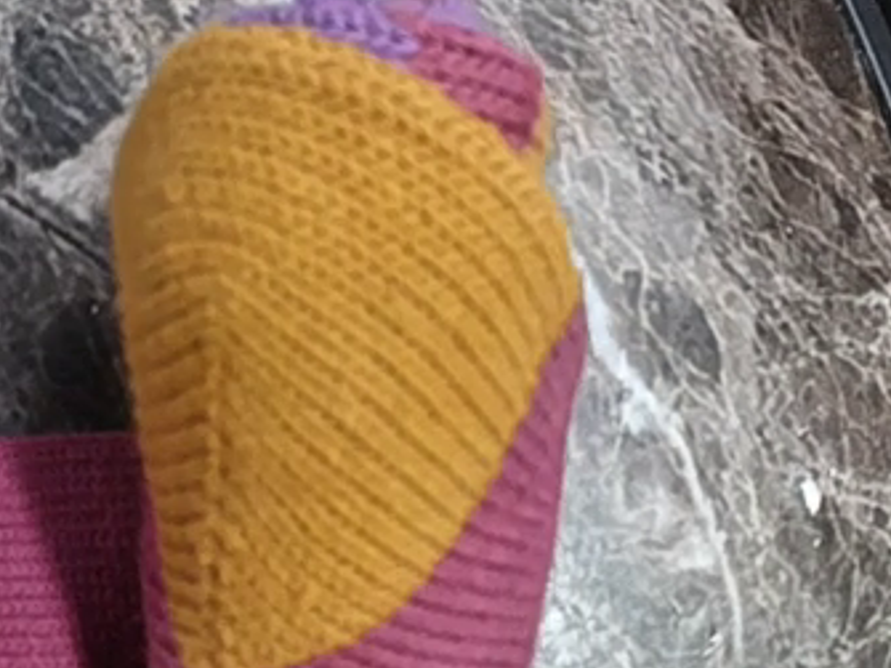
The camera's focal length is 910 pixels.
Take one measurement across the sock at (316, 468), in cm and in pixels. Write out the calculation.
Real size ≈ 3.1 cm
Endpoints: (147, 476), (562, 458)
Size in the image = √((562 - 147)² + (476 - 458)²) = 415 px
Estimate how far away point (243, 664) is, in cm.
6.3
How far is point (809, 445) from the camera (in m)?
0.12
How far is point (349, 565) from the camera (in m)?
0.06
